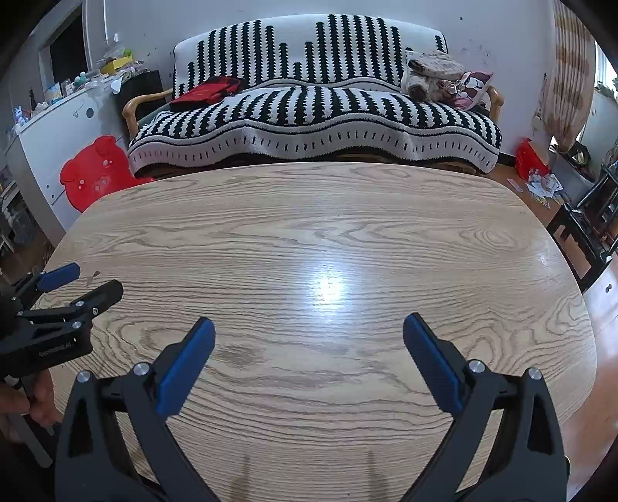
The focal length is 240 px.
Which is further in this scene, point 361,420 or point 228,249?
point 228,249

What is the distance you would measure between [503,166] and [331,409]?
2.210 meters

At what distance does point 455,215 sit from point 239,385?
38.9 cm

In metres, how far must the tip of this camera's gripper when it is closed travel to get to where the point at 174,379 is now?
0.081

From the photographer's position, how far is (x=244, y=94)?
2.815ft

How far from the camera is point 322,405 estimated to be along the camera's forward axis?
17.8 cm

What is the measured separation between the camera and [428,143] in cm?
71.6

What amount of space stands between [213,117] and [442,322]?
91.2 centimetres

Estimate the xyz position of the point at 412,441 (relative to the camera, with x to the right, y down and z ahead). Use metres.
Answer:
(0.091, 0.167, 0.145)

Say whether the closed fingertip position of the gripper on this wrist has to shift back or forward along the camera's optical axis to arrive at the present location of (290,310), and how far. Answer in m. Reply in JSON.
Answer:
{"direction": "forward", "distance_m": 0.114}

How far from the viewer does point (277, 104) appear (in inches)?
28.25

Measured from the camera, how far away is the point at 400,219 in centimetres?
33.1

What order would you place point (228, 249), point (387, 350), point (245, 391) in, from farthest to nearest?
1. point (228, 249)
2. point (387, 350)
3. point (245, 391)

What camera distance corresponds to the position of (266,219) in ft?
1.116

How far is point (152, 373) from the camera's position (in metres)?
0.063

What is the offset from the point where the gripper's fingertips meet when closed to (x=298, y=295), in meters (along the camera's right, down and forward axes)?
(-0.014, 0.009, 0.127)

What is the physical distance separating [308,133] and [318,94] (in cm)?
20.4

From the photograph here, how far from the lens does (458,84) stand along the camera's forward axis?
2.209 feet

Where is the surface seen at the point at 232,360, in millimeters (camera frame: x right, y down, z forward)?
(-76, 105, 207)

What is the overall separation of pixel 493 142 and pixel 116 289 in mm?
1156

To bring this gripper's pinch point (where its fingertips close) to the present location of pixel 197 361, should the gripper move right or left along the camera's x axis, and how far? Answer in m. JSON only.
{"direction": "left", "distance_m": 0.050}

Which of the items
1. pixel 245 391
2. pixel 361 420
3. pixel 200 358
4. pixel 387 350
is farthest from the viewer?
pixel 387 350

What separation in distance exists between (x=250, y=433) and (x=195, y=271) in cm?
20.8

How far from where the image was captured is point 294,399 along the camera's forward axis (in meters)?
0.182

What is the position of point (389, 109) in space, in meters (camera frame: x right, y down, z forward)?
(0.275, -0.500, 0.678)

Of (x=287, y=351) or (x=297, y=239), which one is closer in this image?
(x=287, y=351)
